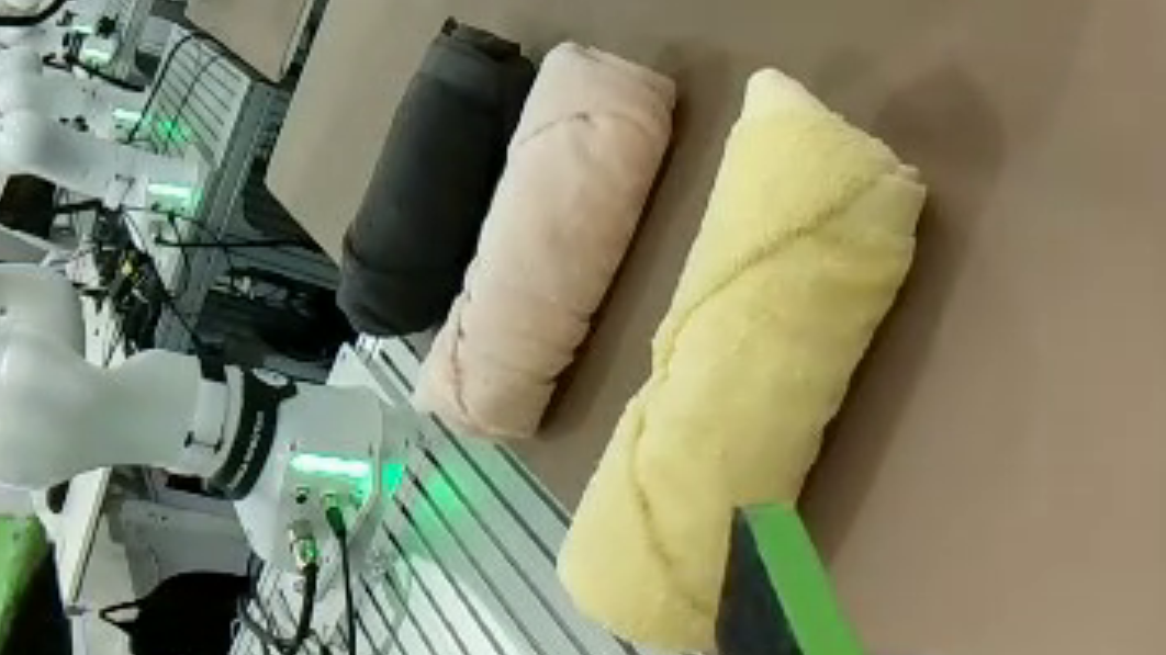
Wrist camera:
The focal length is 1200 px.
> The cream towel at (594, 133): how wide in centimeters?
~7.2 centimetres
> Give an estimate of the overall length of the yellow towel at (798, 258). In centimeters, please.
~21.3 centimetres
> What's the grasp width for the yellow towel at (798, 258) in centimeters?
~7.5 centimetres
> Looking at this picture, how long is the cream towel at (594, 133) in centimeters?
~20.9 centimetres
